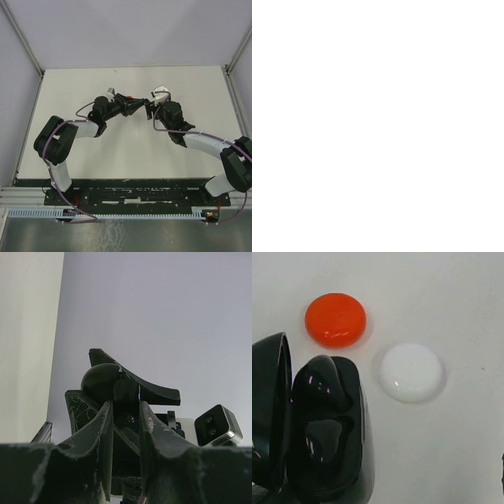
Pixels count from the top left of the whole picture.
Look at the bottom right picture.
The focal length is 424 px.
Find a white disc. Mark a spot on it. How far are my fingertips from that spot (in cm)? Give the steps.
Where the fingertips would meet: pixel (411, 459), depth ~ 14.9 cm
White disc: pixel (413, 372), depth ~ 32.3 cm
Forward = object depth - fingertip depth = 32.3 - 14.9 = 17.4 cm
Right of the fingertips ~ 0.0 cm
Down from the fingertips ~ -4.6 cm
Straight-line distance = sqrt(forward**2 + right**2 + down**2) = sqrt(17.4**2 + 0.0**2 + (-4.6)**2) = 18.0 cm
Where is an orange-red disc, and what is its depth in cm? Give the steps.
Location: (336, 318)
Edges: (305, 321), (366, 321)
Apparent size = 366 - 305 = 61 px
Real size ~ 4.8 cm
Depth = focal length * real size / apparent size = 424 * 4.8 / 61 = 33.4 cm
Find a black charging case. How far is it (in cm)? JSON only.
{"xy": [328, 437], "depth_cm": 10.6}
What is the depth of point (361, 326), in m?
0.339
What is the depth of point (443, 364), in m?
0.346
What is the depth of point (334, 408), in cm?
10.9
